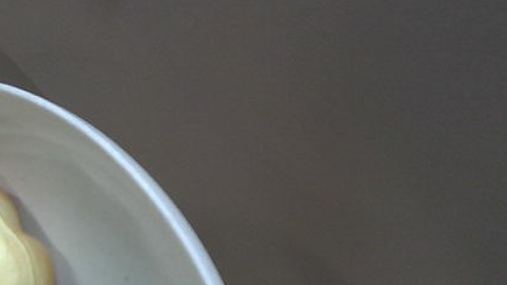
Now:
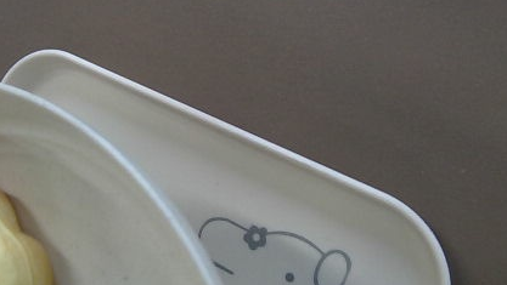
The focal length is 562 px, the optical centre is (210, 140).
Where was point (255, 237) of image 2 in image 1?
out of view
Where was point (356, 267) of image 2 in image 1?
hidden
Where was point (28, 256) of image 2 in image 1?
moved
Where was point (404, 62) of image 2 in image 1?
[62, 46]
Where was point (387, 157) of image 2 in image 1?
hidden
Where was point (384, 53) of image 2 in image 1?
[53, 36]
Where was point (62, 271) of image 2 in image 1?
moved
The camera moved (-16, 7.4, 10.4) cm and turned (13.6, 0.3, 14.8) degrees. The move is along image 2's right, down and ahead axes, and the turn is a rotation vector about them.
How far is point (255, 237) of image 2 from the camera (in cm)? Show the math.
Same point in image 1: out of view, so can't triangulate
Depth ≈ 23.8 cm
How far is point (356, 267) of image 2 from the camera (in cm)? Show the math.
Same point in image 1: hidden, so can't triangulate
Depth ≈ 21.9 cm
